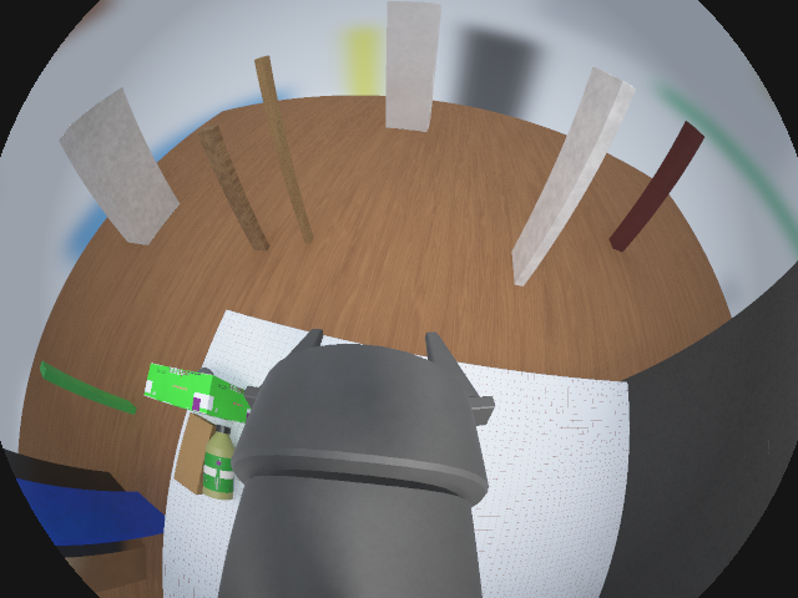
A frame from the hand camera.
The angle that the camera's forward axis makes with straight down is 30 deg.
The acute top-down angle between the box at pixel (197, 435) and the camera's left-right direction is 78 deg.
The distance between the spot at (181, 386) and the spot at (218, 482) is 21.1 centimetres.
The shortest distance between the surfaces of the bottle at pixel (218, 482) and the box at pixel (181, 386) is 1.3 centimetres.
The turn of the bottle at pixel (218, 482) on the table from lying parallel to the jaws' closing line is 89 deg.
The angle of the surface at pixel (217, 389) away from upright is 0 deg.
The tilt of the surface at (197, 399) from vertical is 90 deg.
